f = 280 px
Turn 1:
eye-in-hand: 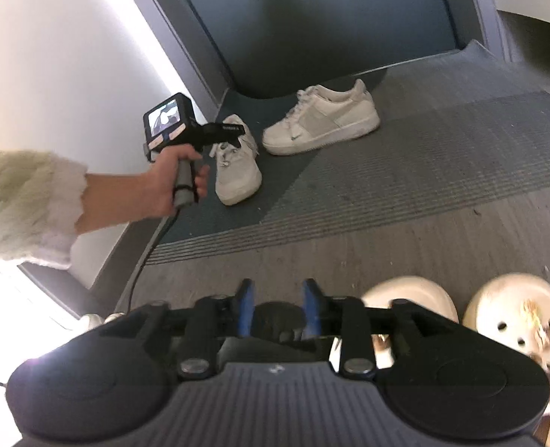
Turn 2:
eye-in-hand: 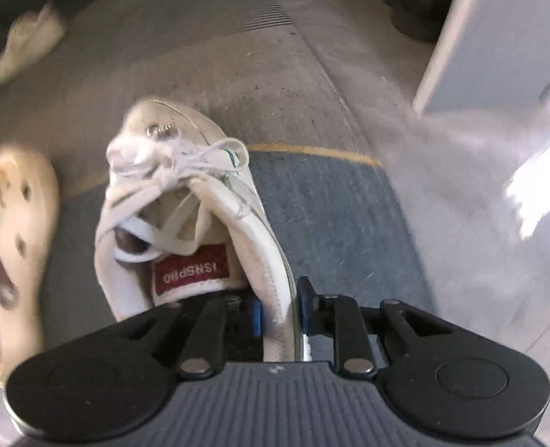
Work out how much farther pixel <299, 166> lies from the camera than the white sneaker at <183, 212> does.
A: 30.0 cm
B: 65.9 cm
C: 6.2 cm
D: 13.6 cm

D

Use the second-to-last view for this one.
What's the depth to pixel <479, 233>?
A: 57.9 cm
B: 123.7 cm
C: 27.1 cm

C

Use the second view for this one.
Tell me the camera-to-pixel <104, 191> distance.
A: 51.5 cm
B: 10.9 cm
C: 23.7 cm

C

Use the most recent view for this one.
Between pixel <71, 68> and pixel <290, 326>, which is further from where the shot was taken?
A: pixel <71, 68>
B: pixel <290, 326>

A

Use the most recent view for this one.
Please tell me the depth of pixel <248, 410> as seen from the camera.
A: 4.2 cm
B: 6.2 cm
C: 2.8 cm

A

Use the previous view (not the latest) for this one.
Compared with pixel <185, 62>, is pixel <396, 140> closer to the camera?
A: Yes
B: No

A

